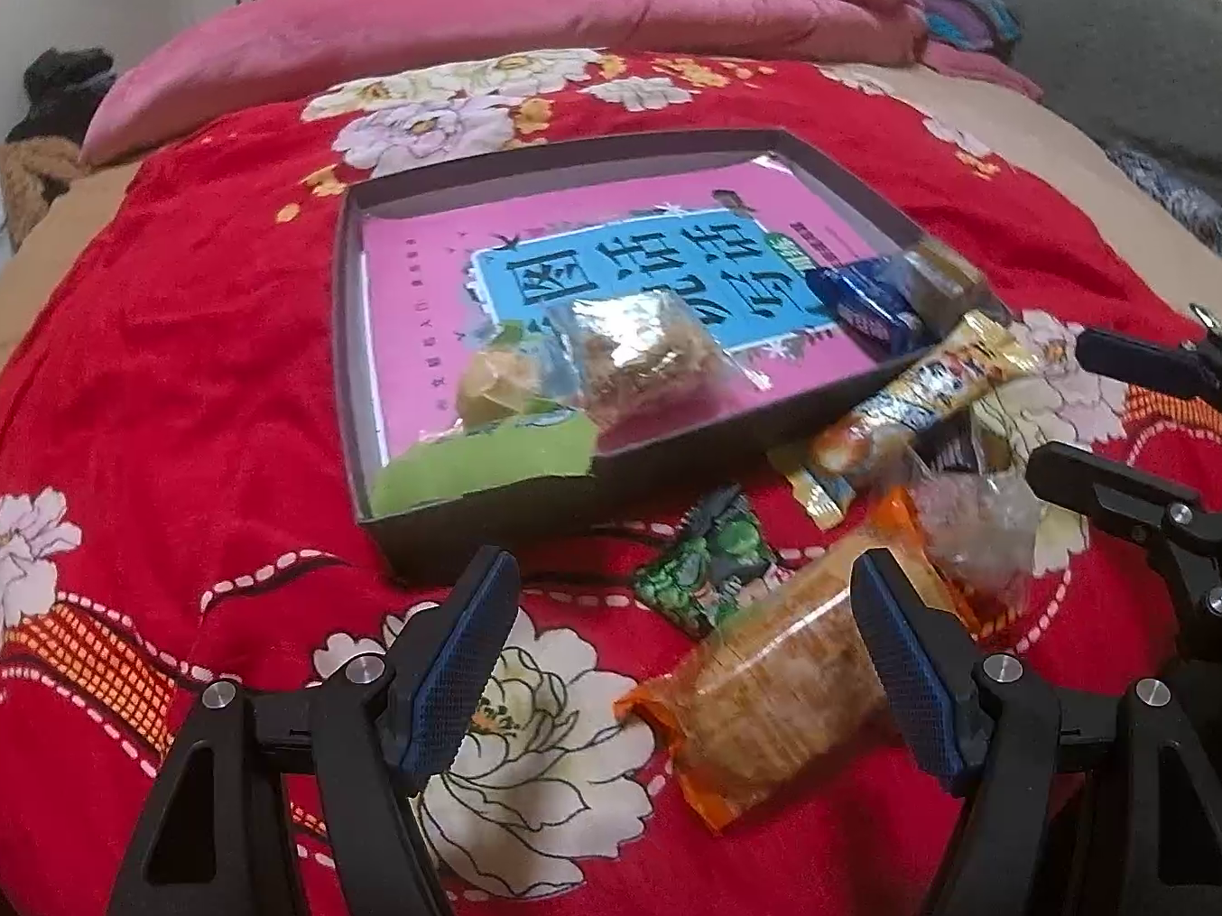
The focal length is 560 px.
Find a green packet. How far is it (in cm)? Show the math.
Pixel: (718, 566)
Opposite edges: (647, 605), (760, 529)
Size in pixels = sqrt((760 - 647)^2 + (605 - 529)^2) = 136 px
Physical size: about 4.2 cm
Depth = focal length * physical size / size in pixels = 560 * 4.2 / 136 = 17.3 cm
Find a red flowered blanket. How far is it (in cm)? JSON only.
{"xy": [257, 562], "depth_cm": 12.8}
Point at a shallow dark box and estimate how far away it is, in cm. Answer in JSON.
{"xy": [428, 541], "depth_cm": 15.0}
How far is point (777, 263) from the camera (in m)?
0.299
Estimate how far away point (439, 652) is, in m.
0.077
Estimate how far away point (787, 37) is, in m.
0.715
